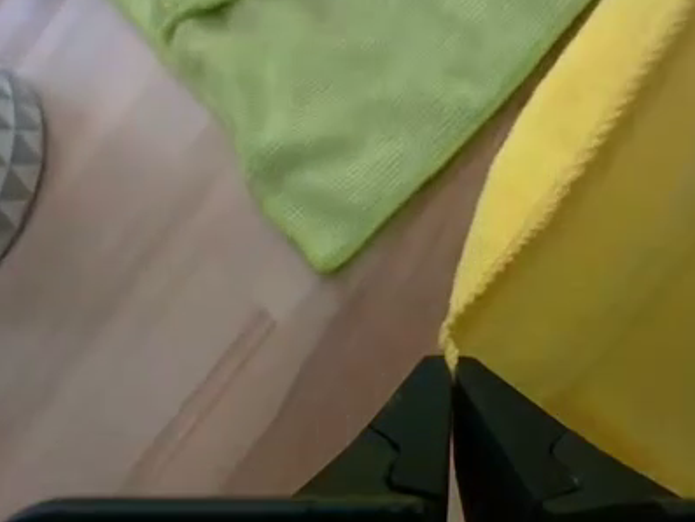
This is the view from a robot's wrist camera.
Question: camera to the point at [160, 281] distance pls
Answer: 0.209 metres.

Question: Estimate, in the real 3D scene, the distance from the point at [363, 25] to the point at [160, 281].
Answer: 0.114 metres.

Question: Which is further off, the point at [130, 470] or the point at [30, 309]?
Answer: The point at [30, 309].

